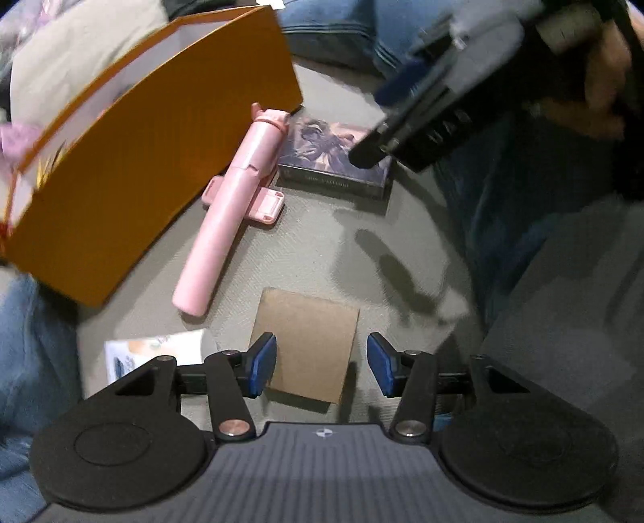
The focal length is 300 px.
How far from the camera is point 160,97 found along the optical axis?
165mm

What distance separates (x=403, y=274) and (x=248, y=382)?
134 millimetres

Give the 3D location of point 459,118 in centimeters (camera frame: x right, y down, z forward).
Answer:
(4.6, -5.2, 8.6)

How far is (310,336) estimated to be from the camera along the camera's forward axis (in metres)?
0.142

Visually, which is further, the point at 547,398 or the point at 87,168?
the point at 87,168

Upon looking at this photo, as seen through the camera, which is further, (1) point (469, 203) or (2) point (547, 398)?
(1) point (469, 203)

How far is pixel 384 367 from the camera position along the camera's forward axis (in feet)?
0.346

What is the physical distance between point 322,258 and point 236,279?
0.214ft

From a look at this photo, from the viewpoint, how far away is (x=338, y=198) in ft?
0.740

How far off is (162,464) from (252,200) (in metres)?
0.204

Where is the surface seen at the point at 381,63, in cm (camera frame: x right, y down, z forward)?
(5.4, -19.3, 22.9)

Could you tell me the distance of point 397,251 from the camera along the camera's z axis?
0.203 m

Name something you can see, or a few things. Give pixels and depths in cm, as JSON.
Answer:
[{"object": "small brown cardboard box", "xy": [308, 342], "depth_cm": 14.1}]

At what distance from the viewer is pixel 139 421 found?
0.182 feet

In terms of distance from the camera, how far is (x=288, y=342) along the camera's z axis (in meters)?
0.142

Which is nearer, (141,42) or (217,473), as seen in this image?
(217,473)

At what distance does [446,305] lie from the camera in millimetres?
184

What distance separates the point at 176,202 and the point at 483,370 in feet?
0.819
